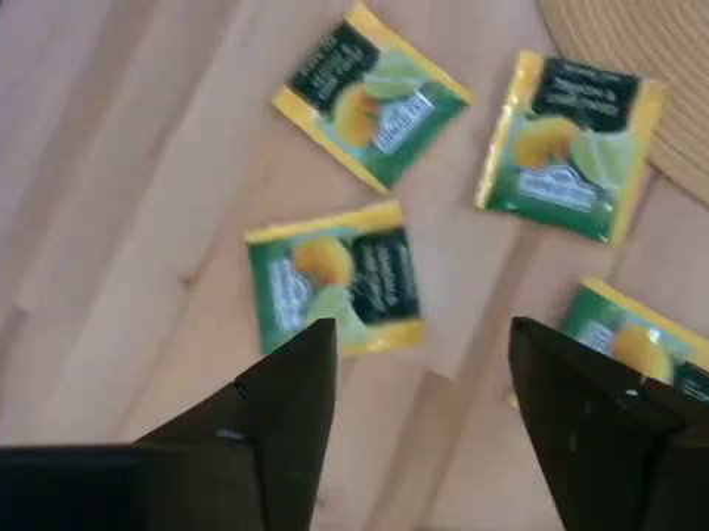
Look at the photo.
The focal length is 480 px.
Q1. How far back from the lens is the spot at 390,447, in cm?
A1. 21.3 cm

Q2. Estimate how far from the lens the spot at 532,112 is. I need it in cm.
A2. 21.5 cm

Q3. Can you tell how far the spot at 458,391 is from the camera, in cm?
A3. 21.0 cm

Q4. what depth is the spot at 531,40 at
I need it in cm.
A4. 22.2 cm

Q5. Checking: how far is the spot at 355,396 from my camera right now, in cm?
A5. 21.9 cm

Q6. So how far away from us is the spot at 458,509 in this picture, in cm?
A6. 20.3 cm

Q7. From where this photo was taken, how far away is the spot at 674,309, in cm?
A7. 19.5 cm

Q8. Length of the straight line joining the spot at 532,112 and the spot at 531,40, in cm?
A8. 3.8 cm

